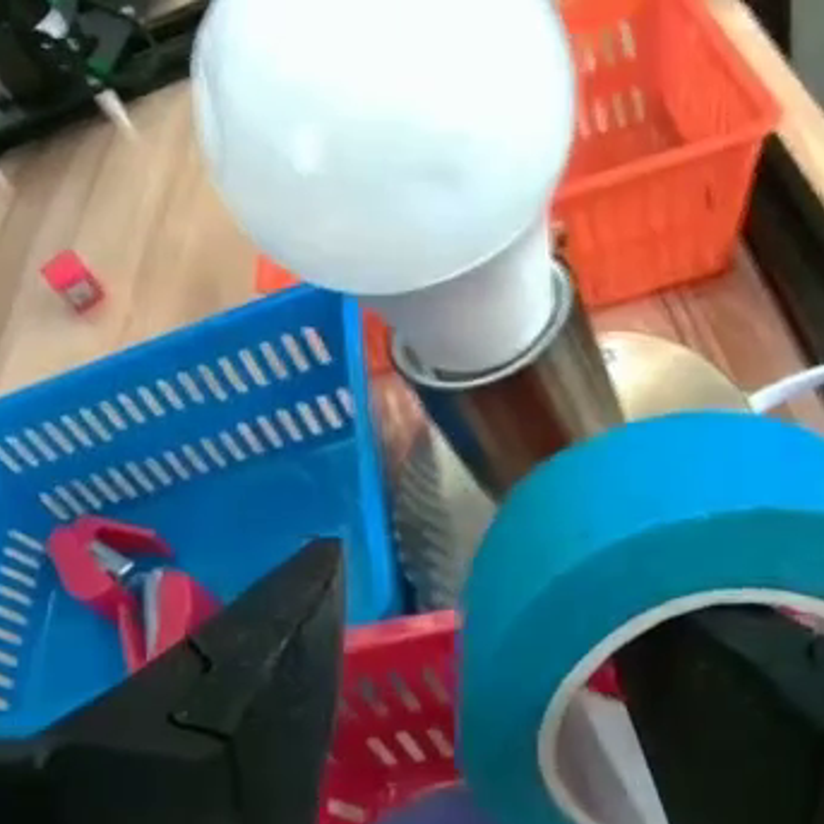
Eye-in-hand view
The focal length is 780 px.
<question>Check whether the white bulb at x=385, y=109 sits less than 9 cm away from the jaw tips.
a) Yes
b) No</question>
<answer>a)</answer>
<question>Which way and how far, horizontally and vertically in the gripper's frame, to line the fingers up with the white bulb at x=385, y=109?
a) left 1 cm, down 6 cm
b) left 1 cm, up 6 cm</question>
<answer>b)</answer>
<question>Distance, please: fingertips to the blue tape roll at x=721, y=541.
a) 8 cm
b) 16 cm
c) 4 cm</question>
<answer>c)</answer>
